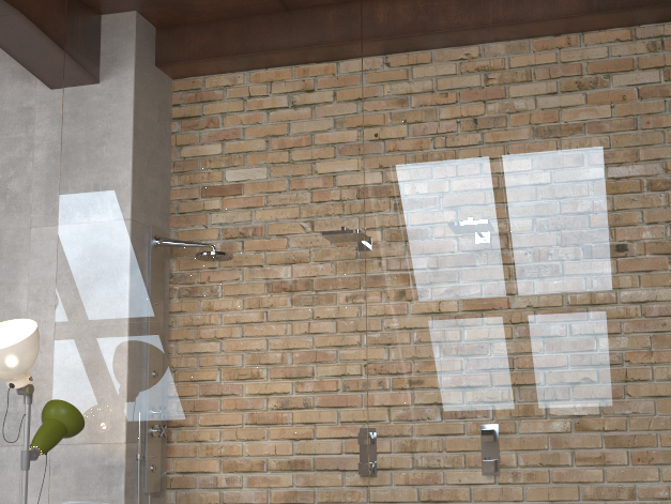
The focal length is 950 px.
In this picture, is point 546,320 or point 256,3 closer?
point 546,320

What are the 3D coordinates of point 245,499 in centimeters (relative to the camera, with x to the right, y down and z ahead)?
(-36, 100, 383)

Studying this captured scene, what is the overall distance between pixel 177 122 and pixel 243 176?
0.41m

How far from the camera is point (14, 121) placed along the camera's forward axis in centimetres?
529

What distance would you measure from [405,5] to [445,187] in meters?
0.82

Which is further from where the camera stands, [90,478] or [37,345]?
[90,478]

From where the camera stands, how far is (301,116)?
408 cm

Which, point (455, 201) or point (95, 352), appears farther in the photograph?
point (95, 352)

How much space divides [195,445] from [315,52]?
1728mm

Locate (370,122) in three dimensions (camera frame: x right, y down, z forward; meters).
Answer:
(0.15, -0.54, 3.98)

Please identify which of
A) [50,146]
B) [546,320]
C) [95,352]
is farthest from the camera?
[50,146]

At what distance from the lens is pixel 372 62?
13.2 ft

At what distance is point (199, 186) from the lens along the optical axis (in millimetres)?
4161

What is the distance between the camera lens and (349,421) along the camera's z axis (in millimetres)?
3764

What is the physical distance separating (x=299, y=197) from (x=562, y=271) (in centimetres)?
114

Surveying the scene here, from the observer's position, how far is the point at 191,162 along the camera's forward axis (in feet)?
13.8

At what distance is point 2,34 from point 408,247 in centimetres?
233

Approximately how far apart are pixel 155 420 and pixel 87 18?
73.5 inches

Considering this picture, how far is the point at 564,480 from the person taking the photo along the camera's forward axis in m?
3.47

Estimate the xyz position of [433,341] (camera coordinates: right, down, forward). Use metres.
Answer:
(0.39, 0.35, 3.72)

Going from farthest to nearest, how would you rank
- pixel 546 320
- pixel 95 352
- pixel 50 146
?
pixel 50 146
pixel 95 352
pixel 546 320

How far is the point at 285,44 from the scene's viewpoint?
4.17 metres

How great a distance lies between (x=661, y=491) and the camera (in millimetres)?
3356
